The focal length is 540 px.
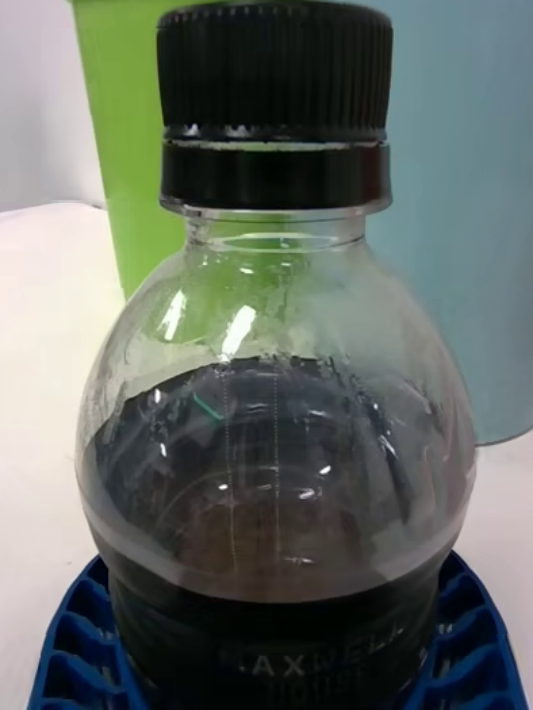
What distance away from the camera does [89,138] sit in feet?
2.438

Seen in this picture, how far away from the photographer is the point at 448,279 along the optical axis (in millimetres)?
242

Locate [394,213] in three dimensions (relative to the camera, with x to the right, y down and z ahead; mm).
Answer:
(57, -63, 239)

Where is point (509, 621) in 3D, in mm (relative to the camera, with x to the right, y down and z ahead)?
(90, 99, 190)

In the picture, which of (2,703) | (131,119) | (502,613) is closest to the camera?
(2,703)

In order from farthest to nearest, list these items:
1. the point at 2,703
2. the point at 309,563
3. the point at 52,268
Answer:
1. the point at 52,268
2. the point at 2,703
3. the point at 309,563

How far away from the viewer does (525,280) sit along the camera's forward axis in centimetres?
24.2

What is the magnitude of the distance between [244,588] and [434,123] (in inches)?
7.88

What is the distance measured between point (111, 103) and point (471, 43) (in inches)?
9.01

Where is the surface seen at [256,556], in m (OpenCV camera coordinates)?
(-0.001, 0.030, 0.077)

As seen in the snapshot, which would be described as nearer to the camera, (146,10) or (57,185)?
(146,10)

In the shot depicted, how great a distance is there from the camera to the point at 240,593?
7.7 centimetres

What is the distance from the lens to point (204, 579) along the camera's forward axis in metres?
0.079

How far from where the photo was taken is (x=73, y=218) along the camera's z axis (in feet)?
2.472

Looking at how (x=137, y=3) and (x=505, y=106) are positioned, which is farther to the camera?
(x=137, y=3)

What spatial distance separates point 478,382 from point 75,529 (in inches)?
8.07

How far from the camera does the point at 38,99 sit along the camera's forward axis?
80.9cm

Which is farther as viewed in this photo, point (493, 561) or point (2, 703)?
point (493, 561)

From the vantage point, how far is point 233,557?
0.077 m

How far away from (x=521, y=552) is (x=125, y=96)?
0.331 meters

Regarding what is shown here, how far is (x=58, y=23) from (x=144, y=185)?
0.501m

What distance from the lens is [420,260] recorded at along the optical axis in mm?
243

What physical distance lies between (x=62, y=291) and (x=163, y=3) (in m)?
0.275
